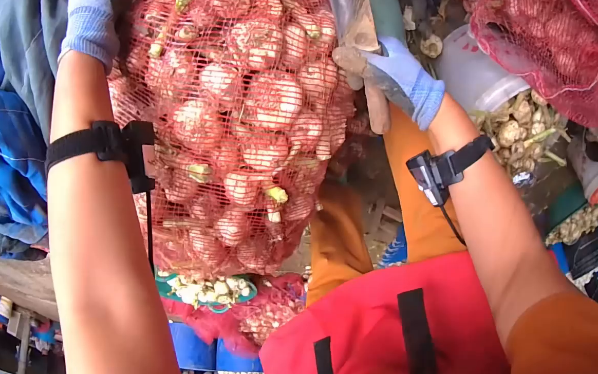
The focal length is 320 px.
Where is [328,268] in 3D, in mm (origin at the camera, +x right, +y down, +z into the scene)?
(59, 167, 625)

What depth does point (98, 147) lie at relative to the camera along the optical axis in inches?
8.39

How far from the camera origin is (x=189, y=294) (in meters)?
1.291

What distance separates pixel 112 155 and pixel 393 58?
0.288 meters

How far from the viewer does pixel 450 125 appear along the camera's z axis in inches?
11.87

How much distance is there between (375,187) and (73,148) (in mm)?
963

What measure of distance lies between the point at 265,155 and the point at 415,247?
0.922 ft

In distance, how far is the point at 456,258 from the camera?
380 millimetres

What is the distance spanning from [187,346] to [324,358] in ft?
8.582

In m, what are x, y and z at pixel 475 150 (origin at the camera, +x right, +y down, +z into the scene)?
(0.187, -0.035, 0.294)

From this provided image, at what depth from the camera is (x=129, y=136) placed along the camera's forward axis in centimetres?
26.5

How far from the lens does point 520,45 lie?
36.6 centimetres

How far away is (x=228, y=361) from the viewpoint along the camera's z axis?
2382 millimetres

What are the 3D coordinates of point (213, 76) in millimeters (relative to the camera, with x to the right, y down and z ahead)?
(-79, -101, 270)

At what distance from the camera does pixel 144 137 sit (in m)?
0.277

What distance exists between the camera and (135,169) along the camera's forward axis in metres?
0.271
